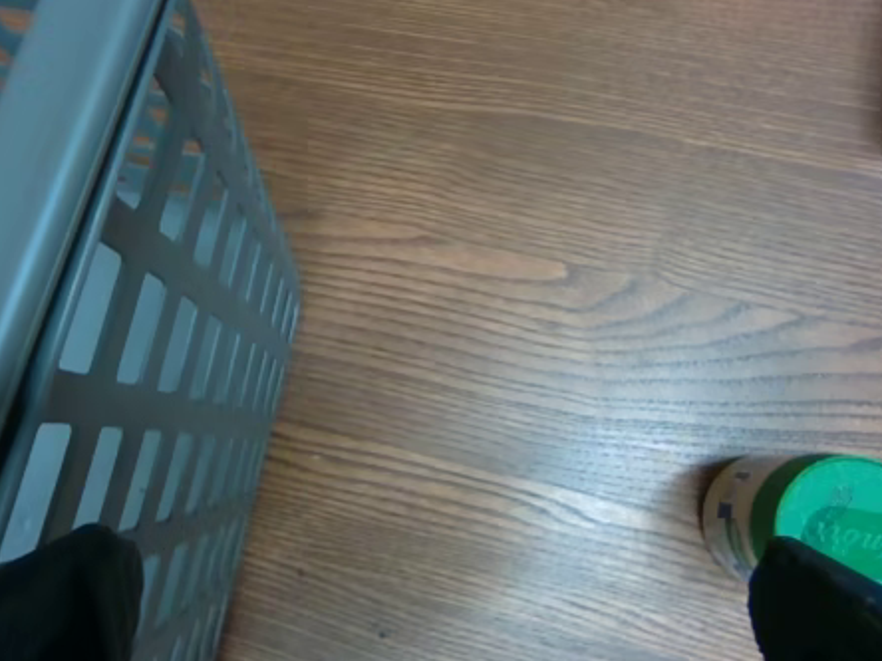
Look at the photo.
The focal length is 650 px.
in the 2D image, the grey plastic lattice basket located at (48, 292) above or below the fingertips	above
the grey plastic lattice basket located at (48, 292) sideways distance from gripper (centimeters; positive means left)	+5.0
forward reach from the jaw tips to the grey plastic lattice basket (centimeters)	0.7
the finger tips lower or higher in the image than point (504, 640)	higher
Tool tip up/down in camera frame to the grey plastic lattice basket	up
